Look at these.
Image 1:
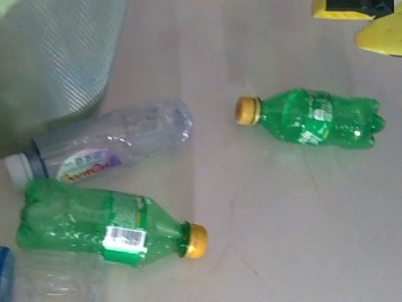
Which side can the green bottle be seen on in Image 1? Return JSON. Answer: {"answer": "left"}
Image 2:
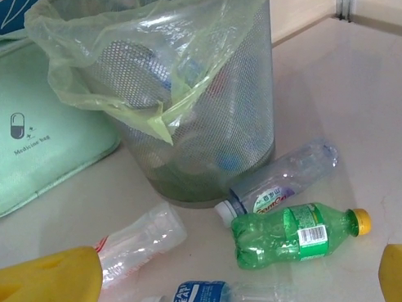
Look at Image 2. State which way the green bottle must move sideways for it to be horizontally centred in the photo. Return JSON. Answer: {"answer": "left"}
